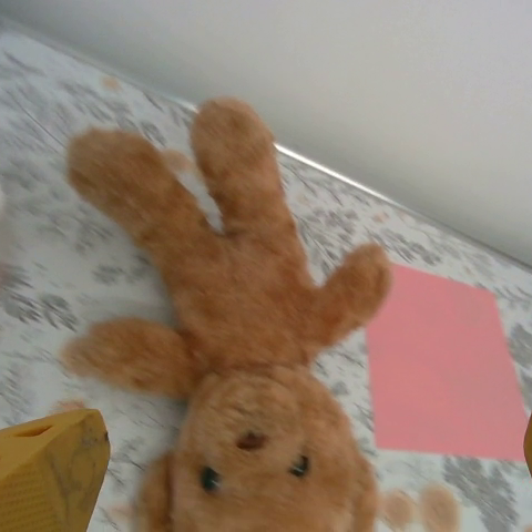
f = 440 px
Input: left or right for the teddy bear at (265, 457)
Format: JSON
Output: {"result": "left"}
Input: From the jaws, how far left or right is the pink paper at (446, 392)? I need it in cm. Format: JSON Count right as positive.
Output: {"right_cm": 13}
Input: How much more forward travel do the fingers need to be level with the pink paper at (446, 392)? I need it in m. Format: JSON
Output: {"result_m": 0.26}
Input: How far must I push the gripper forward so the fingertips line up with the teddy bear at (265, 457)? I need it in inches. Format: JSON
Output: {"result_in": 4}
